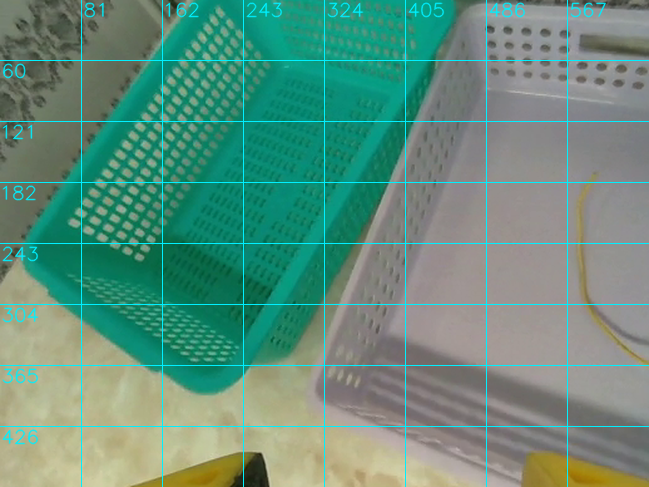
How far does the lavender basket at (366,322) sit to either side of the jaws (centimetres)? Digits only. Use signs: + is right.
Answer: -1.8
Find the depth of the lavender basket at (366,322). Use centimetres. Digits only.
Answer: 36.8
